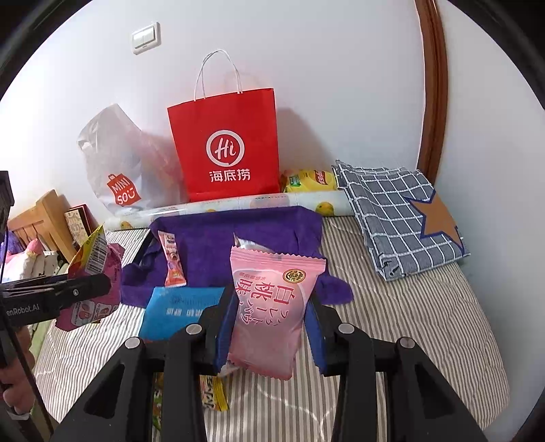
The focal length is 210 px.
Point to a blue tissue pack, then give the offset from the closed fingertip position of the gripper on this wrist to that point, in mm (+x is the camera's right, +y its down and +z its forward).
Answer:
[177, 309], offset (-114, 55, 101)

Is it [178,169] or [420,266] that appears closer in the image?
[420,266]

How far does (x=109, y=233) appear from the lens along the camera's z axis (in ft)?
1.559

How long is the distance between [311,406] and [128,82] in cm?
80.8

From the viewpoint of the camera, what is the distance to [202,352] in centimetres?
6.8

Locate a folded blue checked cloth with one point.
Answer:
[399, 218]

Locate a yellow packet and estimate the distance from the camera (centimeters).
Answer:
(310, 180), 50.5 centimeters

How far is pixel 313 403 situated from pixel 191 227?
40.5 centimetres

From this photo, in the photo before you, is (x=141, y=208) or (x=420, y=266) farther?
(x=141, y=208)

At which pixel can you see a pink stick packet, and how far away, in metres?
(172, 260), 0.345 metres

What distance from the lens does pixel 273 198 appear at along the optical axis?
442 mm

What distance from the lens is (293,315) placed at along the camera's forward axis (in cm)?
10.3

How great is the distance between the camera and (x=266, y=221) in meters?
0.437

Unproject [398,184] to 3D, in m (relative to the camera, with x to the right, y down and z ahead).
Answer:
(0.326, -0.132, 0.446)

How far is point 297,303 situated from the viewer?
0.104 m

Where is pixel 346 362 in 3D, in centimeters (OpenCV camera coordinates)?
(2.7, 4.4, 6.0)

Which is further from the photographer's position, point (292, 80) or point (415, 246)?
point (292, 80)

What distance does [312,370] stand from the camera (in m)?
0.218

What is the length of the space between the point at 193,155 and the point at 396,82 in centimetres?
58.0

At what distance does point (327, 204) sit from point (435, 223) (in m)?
0.259

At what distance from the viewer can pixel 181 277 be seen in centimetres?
33.3

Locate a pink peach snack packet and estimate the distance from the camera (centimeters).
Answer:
(273,306), 10.5 centimeters
